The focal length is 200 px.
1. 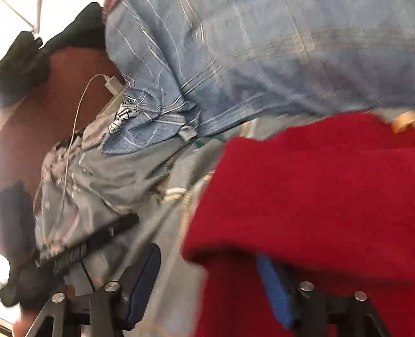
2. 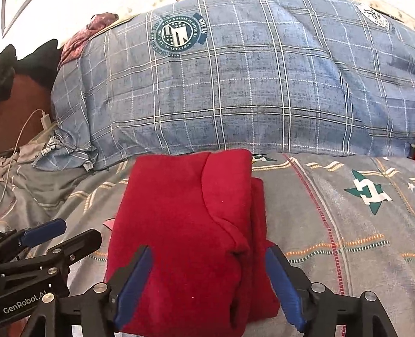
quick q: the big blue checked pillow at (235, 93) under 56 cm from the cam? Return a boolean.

True

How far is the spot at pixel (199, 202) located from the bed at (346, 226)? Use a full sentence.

The distance separating the spot at pixel (199, 202) and the bed at (346, 226) is roughly 20.6 cm.

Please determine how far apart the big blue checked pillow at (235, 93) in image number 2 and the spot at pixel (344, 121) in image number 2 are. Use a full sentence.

The spot at pixel (344, 121) in image number 2 lies at a distance from the big blue checked pillow at (235, 93) in image number 2 of about 28.5 cm.

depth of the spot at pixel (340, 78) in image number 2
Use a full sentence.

The z-distance from the camera to the spot at pixel (340, 78) in image number 2 is 36.3 cm.

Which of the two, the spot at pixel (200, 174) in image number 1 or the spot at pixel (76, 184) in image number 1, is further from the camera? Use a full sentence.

Checking the spot at pixel (200, 174) in image number 1 against the spot at pixel (76, 184) in image number 1, the farther from the camera turns out to be the spot at pixel (76, 184) in image number 1.

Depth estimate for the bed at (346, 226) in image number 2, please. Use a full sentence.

From the lens, the bed at (346, 226) in image number 2 is about 21.0 cm away.

